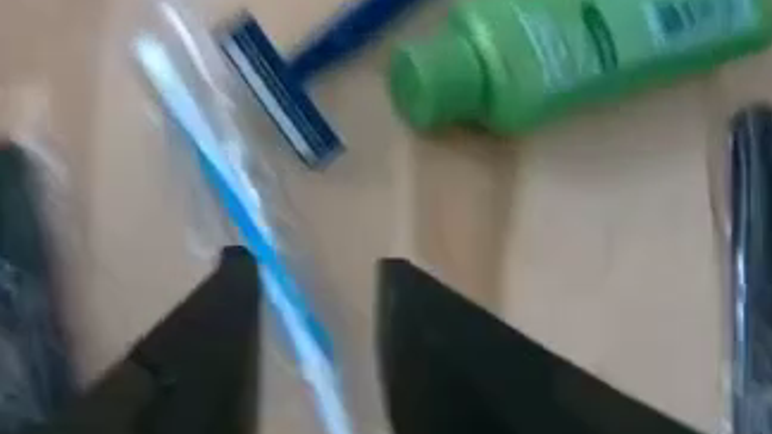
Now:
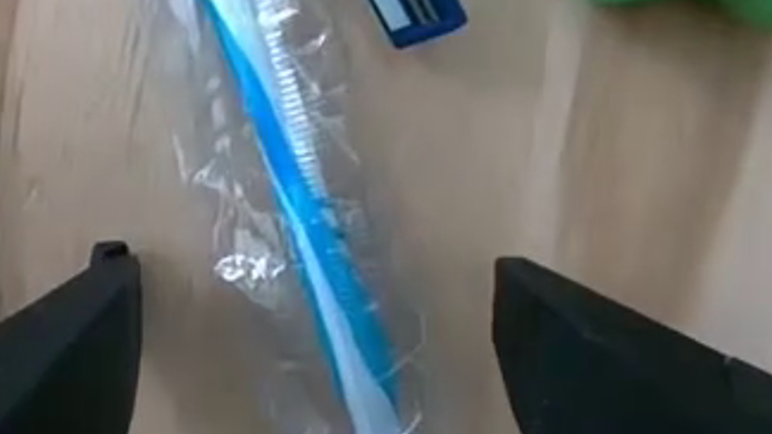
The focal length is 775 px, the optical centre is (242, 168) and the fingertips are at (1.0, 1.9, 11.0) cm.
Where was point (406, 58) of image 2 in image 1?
[315, 173]
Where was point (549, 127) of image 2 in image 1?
[401, 201]
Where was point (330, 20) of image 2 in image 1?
[270, 158]
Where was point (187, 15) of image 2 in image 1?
[188, 163]
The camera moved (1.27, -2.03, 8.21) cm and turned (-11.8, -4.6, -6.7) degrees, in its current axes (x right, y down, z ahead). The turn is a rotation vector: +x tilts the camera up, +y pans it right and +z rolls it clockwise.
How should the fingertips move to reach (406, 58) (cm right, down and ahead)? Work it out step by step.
Match in image 1: (315, 173)
Lens distortion: small
With the camera's turn undone = (315, 173) rotated by (11.8, 4.6, 6.7) degrees = (389, 23)
Shift in y = 23 - 58 = -35 px
Pixels from centre = 23 - 168 = -145 px
Depth = (focal length * move down - pixels from centre * move ahead) / shift = (775 * (-2.03) - (-145) * 8.21) / (-35) = (-1573.25 - (-1190.45)) / (-35) = -382.8 / (-35) = 10.9 cm
Right of the camera = (x - centre x) * depth / focal length = (406 - 242) * 10.9 / 775 = 2.3 cm
Down from the camera = (y - centre y) * depth / focal length = (58 - 168) * 10.9 / 775 = -1.5 cm
From the fingertips = (right, down, depth) - fingertips = (2.3, -1.5, 10.9) - (1.0, 1.9, 11.0) = (1.3, -3.4, -0.1) cm
Is that point where the fingertips would close? no
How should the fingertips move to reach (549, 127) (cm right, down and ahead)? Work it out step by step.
Match in image 1: (401, 201)
Lens distortion: small
With the camera's turn undone = (401, 201) rotated by (11.8, 4.6, 6.7) degrees = (473, 62)
Shift in x = 473 - 549 = -76 px
Pixels from centre = 473 - 242 = 231 px
Depth = (focal length * move right - pixels from centre * move ahead) / shift = (775 * 1.27 - 231 * 8.21) / (-76) = (984.25 - 1896.51) / (-76) = -912.26 / (-76) = 12.0 cm
Right of the camera = (x - centre x) * depth / focal length = (549 - 242) * 12.0 / 775 = 4.8 cm
Down from the camera = (y - centre y) * depth / focal length = (127 - 168) * 12.0 / 775 = -0.6 cm
From the fingertips = (right, down, depth) - fingertips = (4.8, -0.6, 12.0) - (1.0, 1.9, 11.0) = (3.8, -2.5, 1.0) cm
Is that point where the fingertips would close? no
